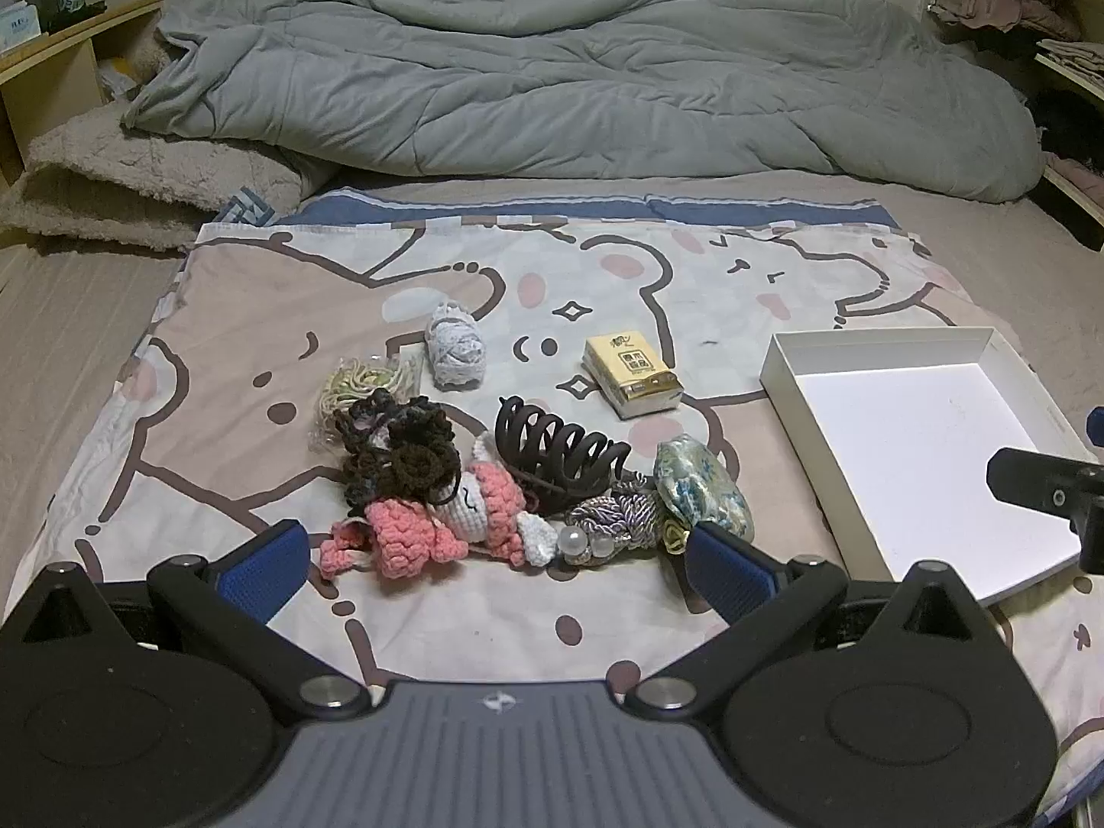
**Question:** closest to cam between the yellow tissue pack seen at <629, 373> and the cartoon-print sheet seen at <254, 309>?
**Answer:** the yellow tissue pack

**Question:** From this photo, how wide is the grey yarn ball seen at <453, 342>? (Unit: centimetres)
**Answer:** 4.8 centimetres

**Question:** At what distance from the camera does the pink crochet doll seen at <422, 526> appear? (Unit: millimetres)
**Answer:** 338 millimetres

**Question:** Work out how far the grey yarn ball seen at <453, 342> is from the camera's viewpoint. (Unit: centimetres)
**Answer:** 46.2 centimetres

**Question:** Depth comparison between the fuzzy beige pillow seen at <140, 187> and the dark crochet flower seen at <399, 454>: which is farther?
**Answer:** the fuzzy beige pillow

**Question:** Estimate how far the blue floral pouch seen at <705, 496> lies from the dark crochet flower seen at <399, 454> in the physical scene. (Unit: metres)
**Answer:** 0.183 metres

